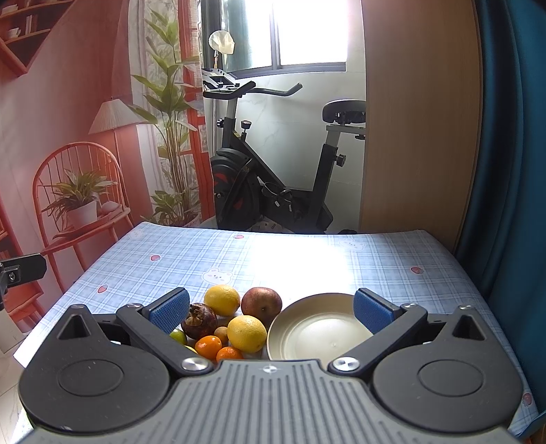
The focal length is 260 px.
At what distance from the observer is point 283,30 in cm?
136.6

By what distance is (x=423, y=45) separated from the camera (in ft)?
1.548

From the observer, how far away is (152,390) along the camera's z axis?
4.3cm

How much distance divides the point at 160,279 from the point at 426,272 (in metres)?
0.608

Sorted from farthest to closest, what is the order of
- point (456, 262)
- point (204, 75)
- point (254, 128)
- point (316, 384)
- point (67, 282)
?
point (254, 128), point (204, 75), point (67, 282), point (456, 262), point (316, 384)

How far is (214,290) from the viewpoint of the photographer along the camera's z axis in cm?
42.8

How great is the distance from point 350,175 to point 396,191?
75.6cm

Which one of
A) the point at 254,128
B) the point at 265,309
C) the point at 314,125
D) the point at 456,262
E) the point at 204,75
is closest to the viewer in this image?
the point at 265,309

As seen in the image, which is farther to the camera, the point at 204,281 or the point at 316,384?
the point at 204,281

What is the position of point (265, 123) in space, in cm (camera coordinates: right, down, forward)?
(-4.4, -62.4, 156.7)

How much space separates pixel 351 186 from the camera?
4.718 ft

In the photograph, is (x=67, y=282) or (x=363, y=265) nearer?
(x=363, y=265)

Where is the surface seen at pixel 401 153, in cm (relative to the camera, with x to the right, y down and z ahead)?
(35.1, -18.9, 63.3)

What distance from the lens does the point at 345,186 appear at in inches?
57.38

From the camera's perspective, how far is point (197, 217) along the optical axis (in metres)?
1.408

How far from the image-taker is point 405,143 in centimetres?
61.6

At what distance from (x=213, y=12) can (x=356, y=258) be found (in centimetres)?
205.9

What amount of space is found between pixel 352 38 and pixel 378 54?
75.1cm

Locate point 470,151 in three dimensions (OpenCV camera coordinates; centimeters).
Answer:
(51.5, -18.6, 51.3)

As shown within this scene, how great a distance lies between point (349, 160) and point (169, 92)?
101.3cm

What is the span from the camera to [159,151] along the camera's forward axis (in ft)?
3.668

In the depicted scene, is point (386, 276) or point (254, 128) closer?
point (386, 276)

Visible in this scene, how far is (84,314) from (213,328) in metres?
0.347
